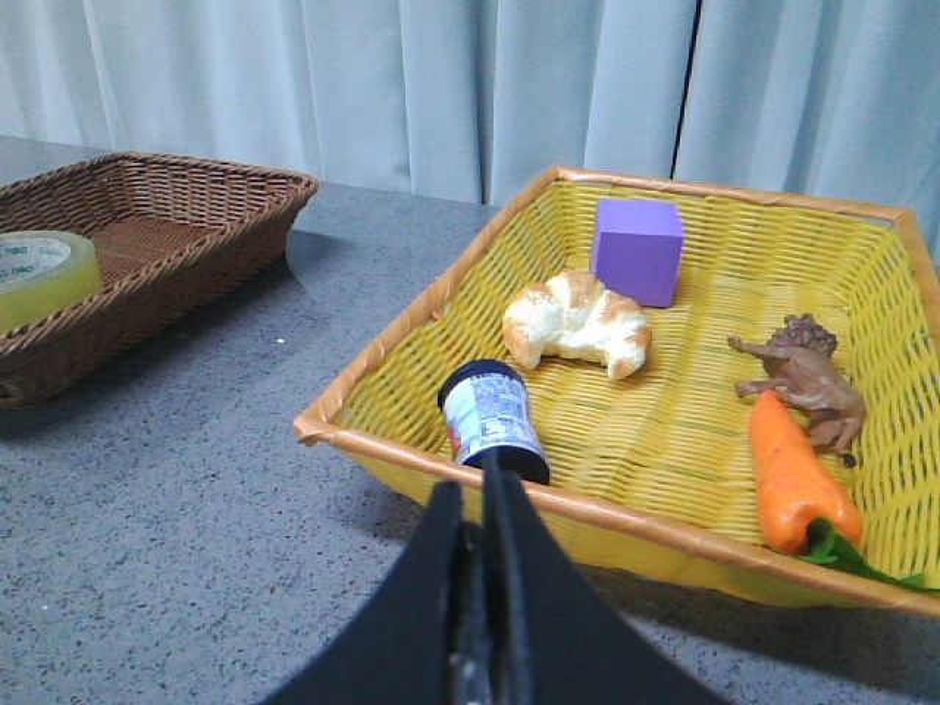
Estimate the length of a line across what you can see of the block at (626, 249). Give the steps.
True size ≈ 6.4 cm
Opposite edges: (592, 245), (681, 256)
Apparent size = √((681 − 592)² + (256 − 245)²) = 90 px
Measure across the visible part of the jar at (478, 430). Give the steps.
True size ≈ 4.1 cm
Opposite edges: (450, 439), (529, 416)
Apparent size = √((529 − 450)² + (439 − 416)²) = 82 px
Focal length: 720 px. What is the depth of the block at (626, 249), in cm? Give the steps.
Depth = focal length × true size / apparent size = 720 × 6.4 / 90 = 51.2 cm
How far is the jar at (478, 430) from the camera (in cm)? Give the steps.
Depth = focal length × true size / apparent size = 720 × 4.1 / 82 = 36.0 cm
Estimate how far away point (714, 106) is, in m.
0.665
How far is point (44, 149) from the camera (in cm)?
92.8
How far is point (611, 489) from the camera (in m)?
0.379
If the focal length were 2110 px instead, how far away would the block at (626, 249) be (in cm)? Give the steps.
Depth = focal length × true size / apparent size = 2110 × 6.4 / 90 = 150.0 cm
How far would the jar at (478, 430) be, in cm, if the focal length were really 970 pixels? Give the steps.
Depth = focal length × true size / apparent size = 970 × 4.1 / 82 = 48.5 cm
